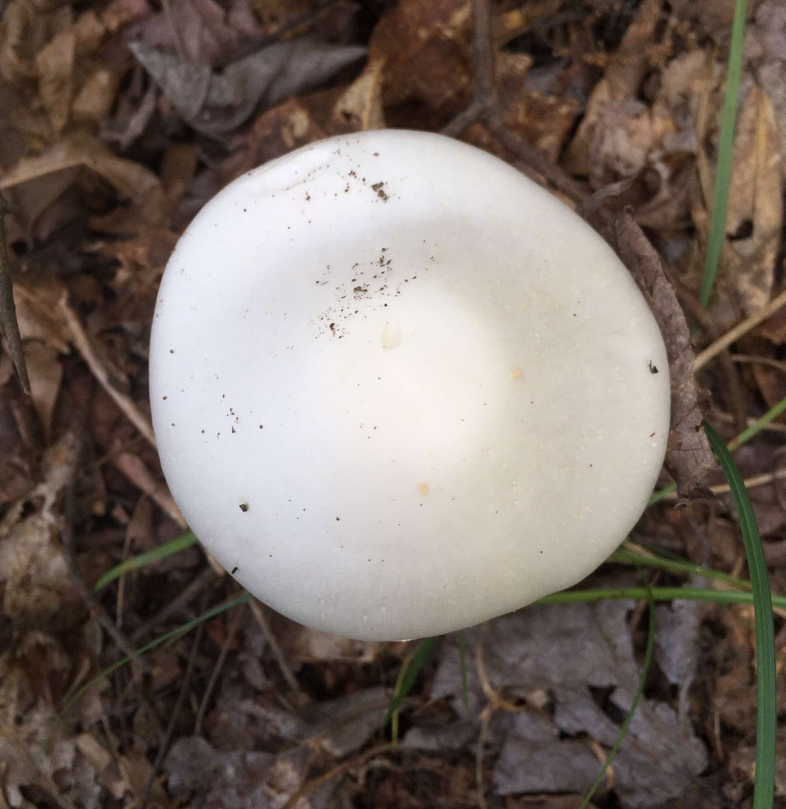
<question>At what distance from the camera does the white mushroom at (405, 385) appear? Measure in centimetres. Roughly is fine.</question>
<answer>approximately 12 centimetres</answer>
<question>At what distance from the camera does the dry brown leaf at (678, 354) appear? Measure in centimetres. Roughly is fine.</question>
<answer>approximately 15 centimetres</answer>
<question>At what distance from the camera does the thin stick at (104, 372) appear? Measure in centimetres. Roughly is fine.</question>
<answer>approximately 18 centimetres</answer>
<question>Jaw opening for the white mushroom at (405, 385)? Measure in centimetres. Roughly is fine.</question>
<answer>approximately 8 centimetres</answer>
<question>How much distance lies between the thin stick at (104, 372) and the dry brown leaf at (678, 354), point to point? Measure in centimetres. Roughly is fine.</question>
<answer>approximately 12 centimetres</answer>
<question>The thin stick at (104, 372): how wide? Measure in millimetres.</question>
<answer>approximately 3 millimetres</answer>
